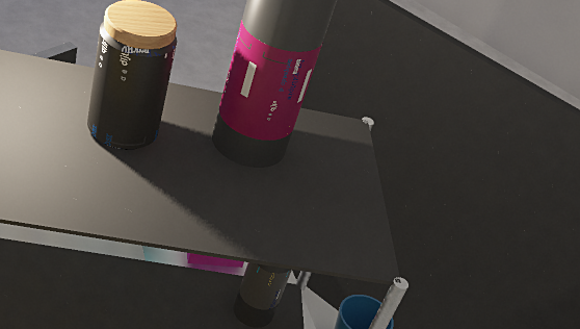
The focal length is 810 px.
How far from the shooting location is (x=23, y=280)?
1097 mm

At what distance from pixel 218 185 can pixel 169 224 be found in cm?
8.7

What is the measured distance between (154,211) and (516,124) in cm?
73.7

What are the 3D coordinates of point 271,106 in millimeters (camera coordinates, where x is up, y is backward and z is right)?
(61, -856, -19)

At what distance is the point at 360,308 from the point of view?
1145 millimetres

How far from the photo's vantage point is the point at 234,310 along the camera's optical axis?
1154 mm

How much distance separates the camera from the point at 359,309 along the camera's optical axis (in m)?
1.146

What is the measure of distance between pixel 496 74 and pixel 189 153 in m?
0.630

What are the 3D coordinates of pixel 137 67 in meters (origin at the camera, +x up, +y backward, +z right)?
(0.097, -0.799, -0.152)

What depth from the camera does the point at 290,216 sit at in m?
0.860

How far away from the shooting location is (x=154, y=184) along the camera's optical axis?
840 mm

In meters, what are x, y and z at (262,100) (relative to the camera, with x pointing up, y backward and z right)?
(0.067, -0.851, -0.029)

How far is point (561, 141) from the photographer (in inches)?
51.11

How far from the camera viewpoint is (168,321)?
3.647 ft

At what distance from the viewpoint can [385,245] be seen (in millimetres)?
865
